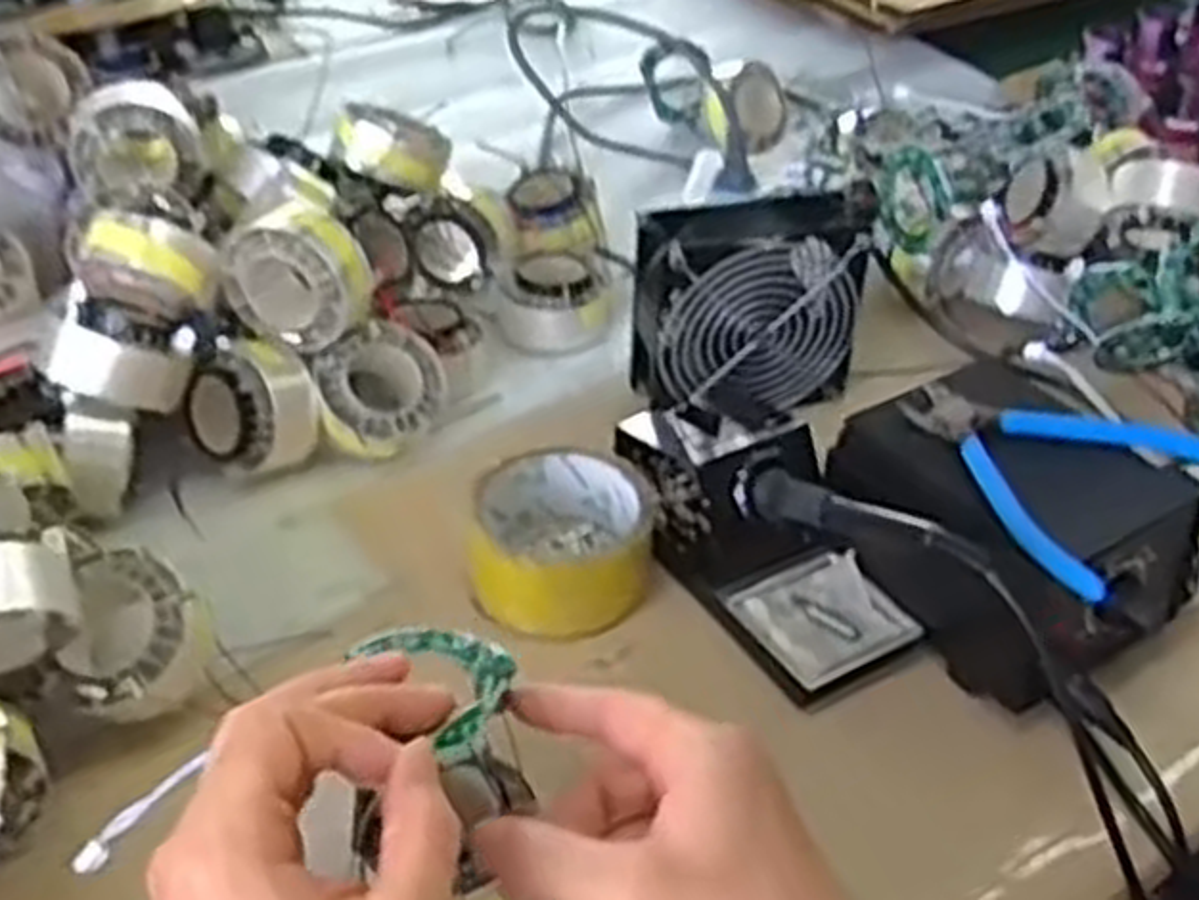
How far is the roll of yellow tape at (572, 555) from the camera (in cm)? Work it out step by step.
Opposite edges: (560, 447), (560, 640)
Physical size ≈ 9.2 cm
Apparent size = 640 - 447 = 193 px
Focal length ≈ 1400 px
Depth = focal length × physical size / apparent size = 1400 × 9.2 / 193 = 66.7 cm
